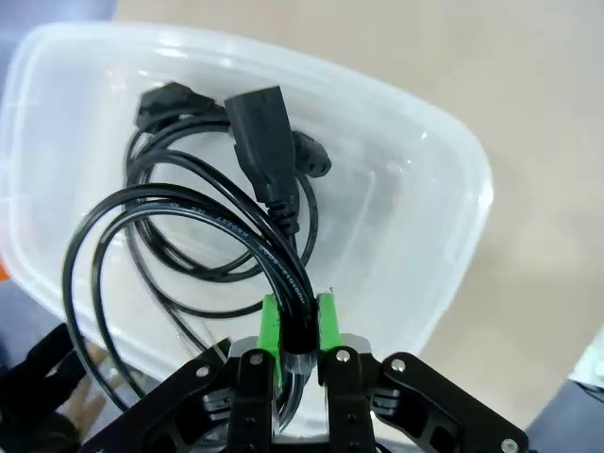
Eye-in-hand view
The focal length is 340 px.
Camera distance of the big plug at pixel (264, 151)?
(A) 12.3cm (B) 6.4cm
(A)
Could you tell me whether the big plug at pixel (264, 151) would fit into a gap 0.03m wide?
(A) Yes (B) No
(A)
